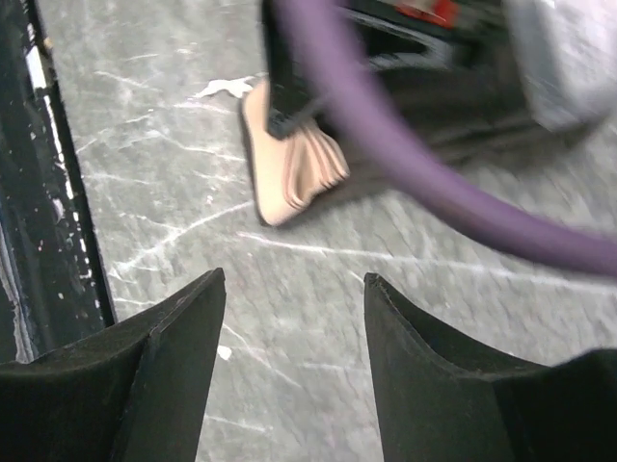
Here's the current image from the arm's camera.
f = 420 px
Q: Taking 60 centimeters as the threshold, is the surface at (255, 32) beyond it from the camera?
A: no
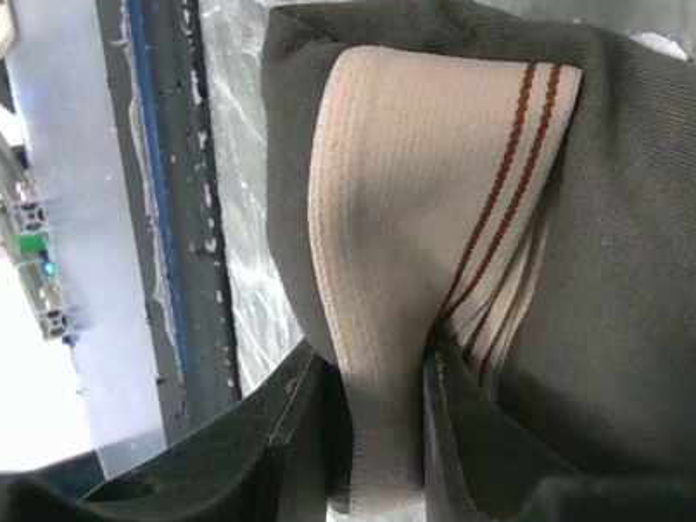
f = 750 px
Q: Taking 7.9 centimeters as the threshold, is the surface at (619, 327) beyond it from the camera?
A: yes
